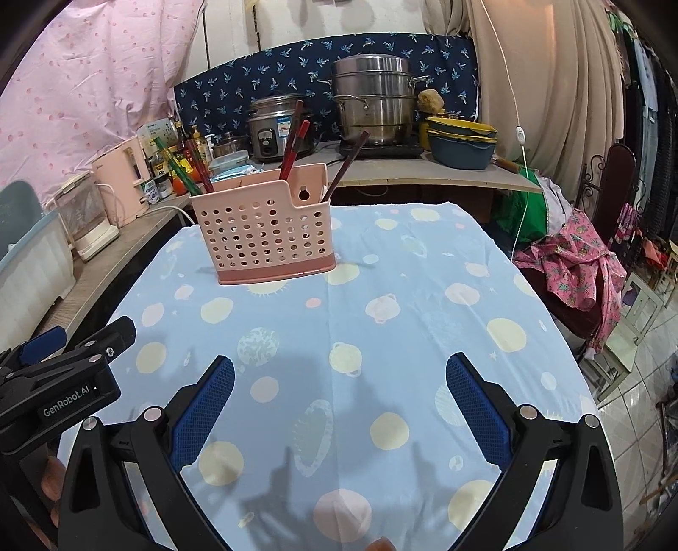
(1) Which one's further back, the spot at x=444, y=470 or the spot at x=266, y=130?
Solution: Farther: the spot at x=266, y=130
(2) How far off is the spot at x=345, y=466 from whoever took this picture?
Solution: Depth: 17.9 cm.
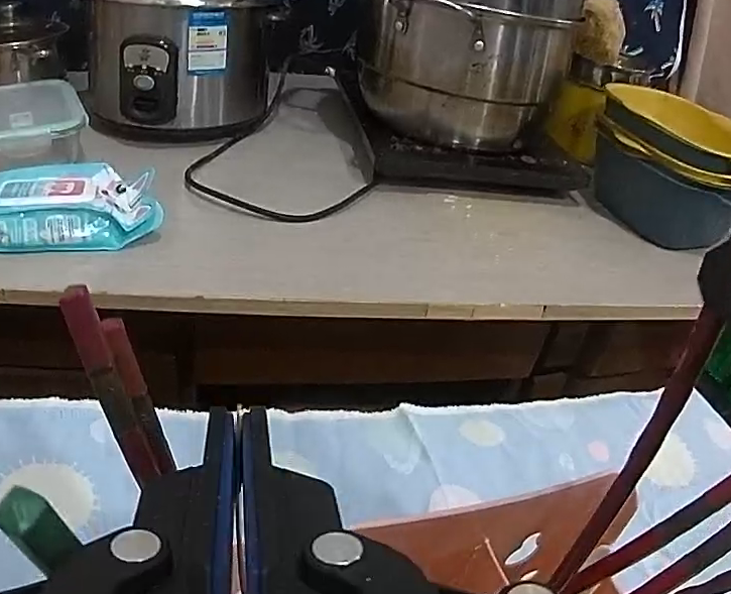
(3) Which one's further back, the spot at x=288, y=120 or the spot at x=635, y=244?
Solution: Farther: the spot at x=288, y=120
(4) How far off is the spot at x=488, y=270 from whoever took this picture?
Solution: Depth: 59.0 cm.
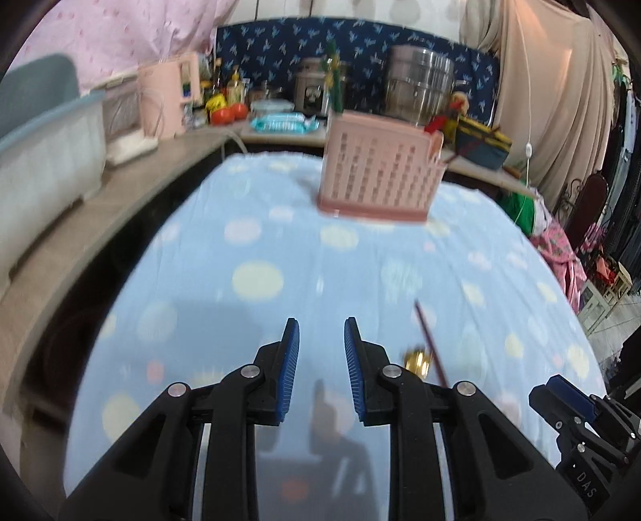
(5) Which one's further back, the spot at x=122, y=359 or the spot at x=367, y=265?
Solution: Farther: the spot at x=367, y=265
(6) How far off is the spot at x=448, y=264 from whoever took this picture?
Solution: Depth: 29.9 cm.
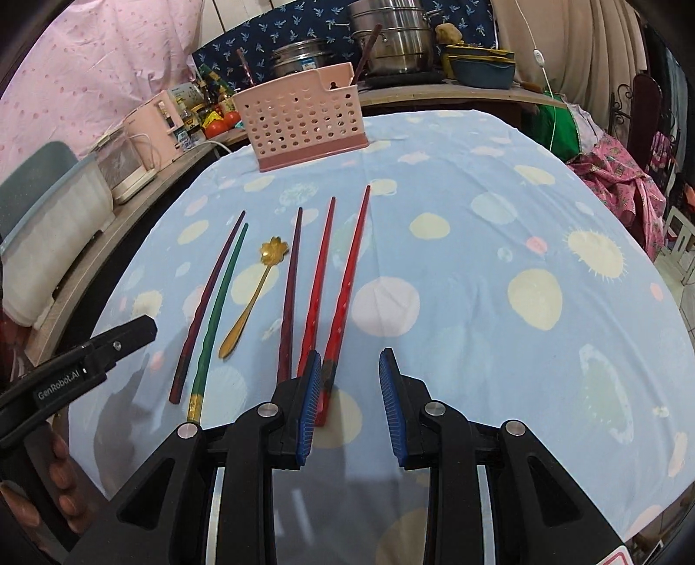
(7) Which one's further back, the spot at x=207, y=443 or the spot at x=376, y=324?
Solution: Farther: the spot at x=376, y=324
(8) How far off is the spot at x=142, y=269 from whoever took this picture?
Solution: Depth: 29.9 cm.
